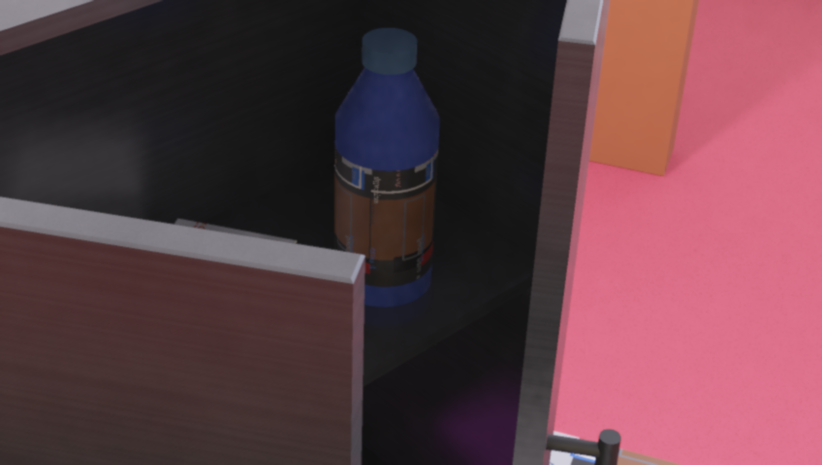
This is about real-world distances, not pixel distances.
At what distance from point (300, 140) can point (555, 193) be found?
0.387m

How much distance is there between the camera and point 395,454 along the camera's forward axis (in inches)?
43.06

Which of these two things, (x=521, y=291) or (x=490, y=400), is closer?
(x=521, y=291)

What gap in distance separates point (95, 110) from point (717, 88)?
2.244 meters

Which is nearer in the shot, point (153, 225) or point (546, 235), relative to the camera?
point (153, 225)

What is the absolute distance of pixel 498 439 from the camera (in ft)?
3.214

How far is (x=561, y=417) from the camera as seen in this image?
2050 millimetres

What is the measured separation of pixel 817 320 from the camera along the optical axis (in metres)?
2.258

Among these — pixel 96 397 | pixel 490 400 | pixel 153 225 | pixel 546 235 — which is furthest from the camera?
pixel 490 400

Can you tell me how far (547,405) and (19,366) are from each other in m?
0.264

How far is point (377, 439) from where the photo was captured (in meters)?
1.105

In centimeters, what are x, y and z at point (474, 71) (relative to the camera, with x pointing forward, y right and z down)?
(84.7, 3.9, -9.9)

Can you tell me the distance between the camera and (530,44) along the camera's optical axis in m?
0.802

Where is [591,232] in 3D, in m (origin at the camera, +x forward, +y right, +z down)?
(2.435, 0.317, 0.001)

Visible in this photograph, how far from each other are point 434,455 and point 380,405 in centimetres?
6.2

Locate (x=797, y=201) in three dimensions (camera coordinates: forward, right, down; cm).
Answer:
(254.0, 70.7, -5.8)

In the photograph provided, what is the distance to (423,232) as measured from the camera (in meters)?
0.811

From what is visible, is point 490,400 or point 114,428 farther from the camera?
point 490,400

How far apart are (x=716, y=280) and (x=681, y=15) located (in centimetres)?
46.3

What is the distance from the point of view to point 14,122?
758mm

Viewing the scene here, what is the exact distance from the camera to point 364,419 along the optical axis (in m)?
1.108

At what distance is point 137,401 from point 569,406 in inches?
65.68

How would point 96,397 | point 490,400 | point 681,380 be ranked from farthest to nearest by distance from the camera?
point 681,380 > point 490,400 > point 96,397
